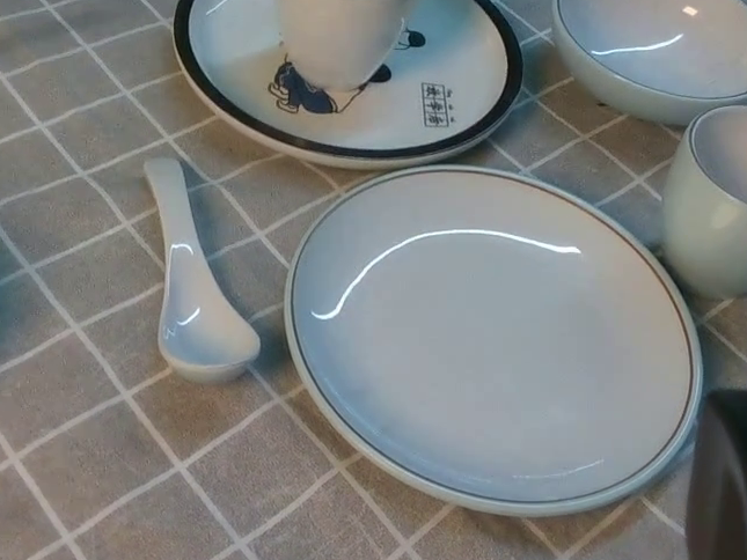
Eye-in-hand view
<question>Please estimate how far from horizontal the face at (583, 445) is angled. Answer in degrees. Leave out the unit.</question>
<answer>12</answer>
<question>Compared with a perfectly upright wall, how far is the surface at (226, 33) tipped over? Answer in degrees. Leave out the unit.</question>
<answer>70</answer>
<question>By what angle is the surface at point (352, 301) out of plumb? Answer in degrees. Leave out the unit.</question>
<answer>80</answer>
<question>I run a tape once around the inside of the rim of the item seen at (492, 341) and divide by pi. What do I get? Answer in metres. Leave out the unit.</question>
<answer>0.165</answer>
